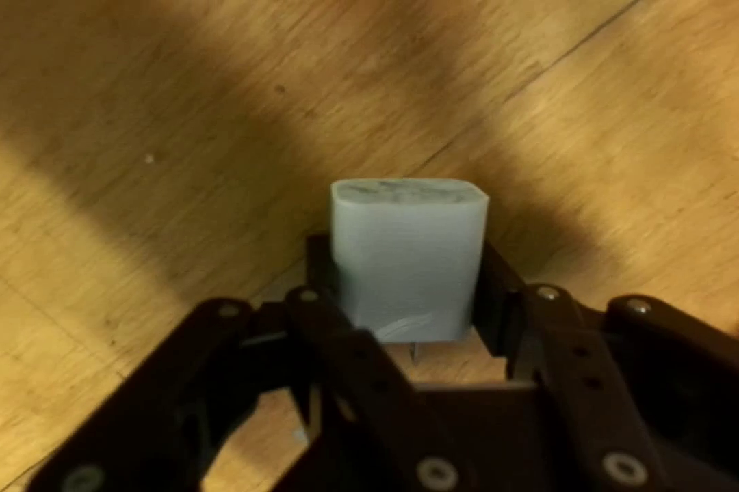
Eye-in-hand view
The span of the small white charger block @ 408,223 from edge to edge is 41 mm.
